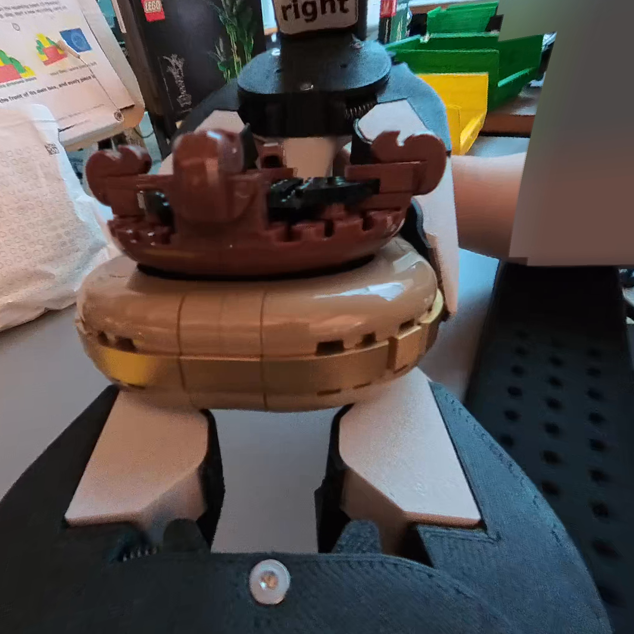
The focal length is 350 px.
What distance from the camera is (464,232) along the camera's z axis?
33.8cm

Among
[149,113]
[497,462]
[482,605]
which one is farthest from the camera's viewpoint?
[149,113]

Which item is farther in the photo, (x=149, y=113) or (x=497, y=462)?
(x=149, y=113)

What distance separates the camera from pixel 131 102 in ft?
1.586

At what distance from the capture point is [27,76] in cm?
38.6

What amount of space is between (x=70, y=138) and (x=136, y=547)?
1.667 feet

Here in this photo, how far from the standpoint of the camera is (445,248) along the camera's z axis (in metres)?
0.116

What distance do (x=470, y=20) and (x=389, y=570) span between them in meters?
1.738

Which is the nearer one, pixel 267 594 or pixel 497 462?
pixel 267 594

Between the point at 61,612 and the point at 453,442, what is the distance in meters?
0.075

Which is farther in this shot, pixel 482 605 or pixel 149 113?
pixel 149 113

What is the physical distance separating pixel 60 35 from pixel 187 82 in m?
0.152

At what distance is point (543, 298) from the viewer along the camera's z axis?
0.338m

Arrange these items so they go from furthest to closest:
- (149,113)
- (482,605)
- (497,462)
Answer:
(149,113) → (497,462) → (482,605)

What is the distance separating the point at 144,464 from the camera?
66 mm

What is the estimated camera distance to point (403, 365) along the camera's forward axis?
0.079 meters

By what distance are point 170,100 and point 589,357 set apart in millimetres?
557

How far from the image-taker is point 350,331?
0.069 metres

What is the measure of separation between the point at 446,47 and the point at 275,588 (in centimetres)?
110.9

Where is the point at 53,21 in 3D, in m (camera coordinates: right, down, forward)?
(-0.320, -0.353, 0.411)

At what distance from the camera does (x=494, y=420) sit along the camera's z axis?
0.243 metres

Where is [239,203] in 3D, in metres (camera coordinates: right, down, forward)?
(-0.015, -0.021, 0.066)

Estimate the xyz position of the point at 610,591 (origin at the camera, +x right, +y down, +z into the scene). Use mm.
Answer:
(137, 131, 172)
